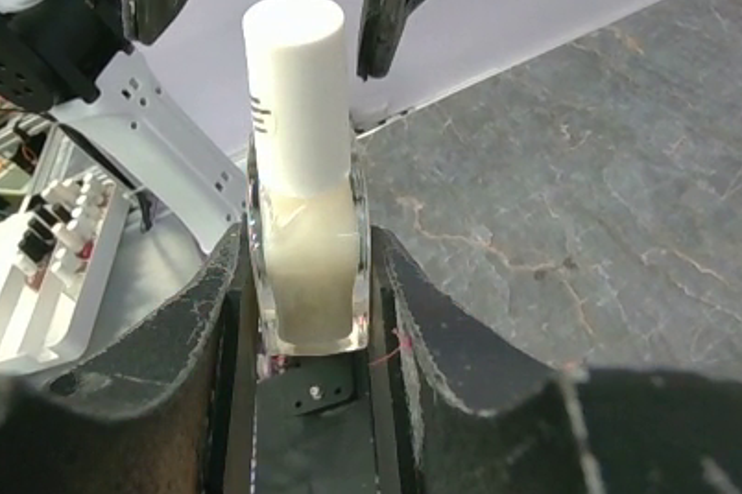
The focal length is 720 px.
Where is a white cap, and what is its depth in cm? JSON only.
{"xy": [296, 39], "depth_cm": 10.6}
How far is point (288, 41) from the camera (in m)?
0.11
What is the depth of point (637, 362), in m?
0.53
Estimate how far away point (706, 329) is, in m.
0.52
